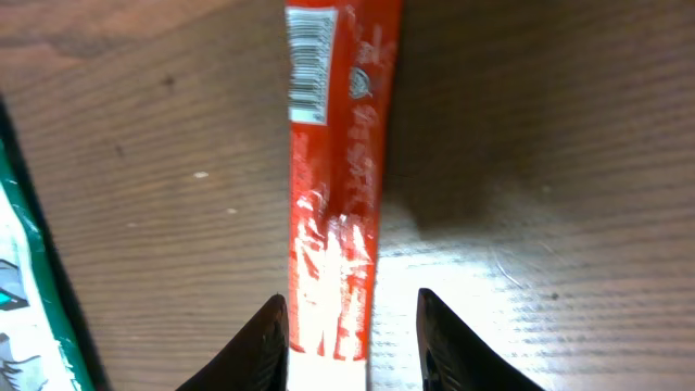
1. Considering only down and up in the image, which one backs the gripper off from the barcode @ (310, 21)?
Down
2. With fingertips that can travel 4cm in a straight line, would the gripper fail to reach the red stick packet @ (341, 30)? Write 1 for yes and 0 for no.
1
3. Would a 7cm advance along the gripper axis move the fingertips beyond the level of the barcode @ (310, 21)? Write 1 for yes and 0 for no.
1
